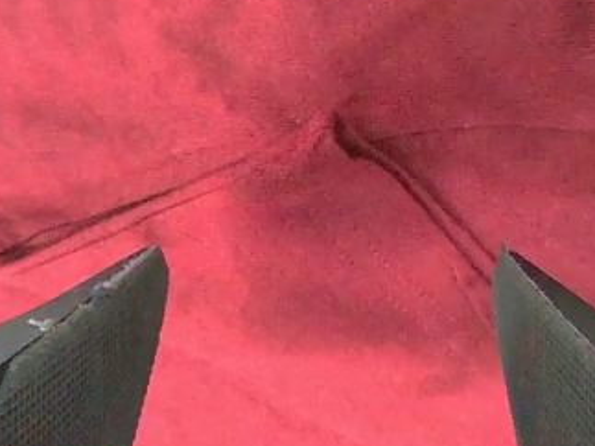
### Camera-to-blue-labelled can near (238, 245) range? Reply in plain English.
The camera can't see the blue-labelled can from here.

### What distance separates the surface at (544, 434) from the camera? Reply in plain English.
Estimated at 10.9 centimeters.

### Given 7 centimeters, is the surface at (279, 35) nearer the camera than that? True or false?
False

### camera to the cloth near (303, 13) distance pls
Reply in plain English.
The camera is 15.8 centimeters from the cloth near (303, 13).

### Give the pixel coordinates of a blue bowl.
There isn't a blue bowl in this view.

